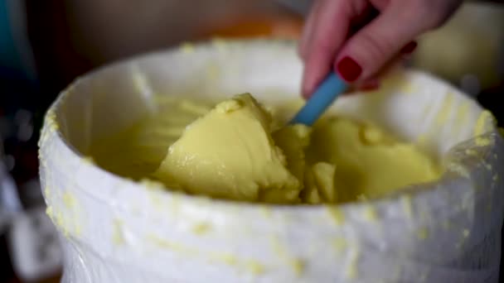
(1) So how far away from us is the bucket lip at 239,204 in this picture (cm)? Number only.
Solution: 47.9
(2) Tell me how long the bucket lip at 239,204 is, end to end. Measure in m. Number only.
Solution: 0.250
